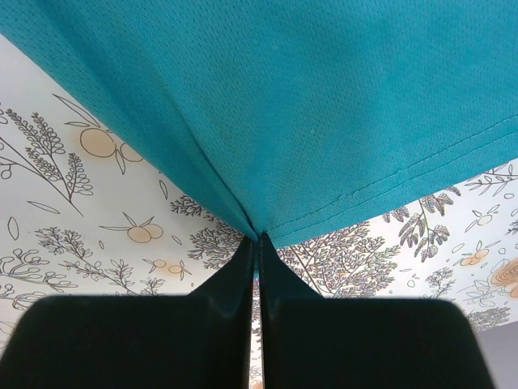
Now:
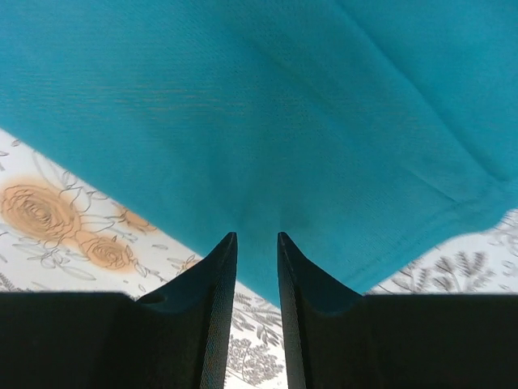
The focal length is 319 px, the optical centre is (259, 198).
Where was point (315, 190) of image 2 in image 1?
out of view
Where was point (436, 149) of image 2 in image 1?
out of view
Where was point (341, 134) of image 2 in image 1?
out of view
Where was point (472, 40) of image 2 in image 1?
out of view
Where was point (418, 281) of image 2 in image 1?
out of view
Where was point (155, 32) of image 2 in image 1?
out of view
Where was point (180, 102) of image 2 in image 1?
out of view
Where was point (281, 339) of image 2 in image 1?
[424, 237]
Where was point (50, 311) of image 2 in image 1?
on the gripper
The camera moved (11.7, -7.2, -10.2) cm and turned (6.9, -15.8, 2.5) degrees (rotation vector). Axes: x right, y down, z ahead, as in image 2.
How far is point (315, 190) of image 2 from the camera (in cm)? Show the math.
Match in image 1: out of view, so can't triangulate
Depth ≈ 15.6 cm
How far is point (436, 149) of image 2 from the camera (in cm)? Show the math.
Match in image 1: out of view, so can't triangulate
Depth ≈ 13.9 cm
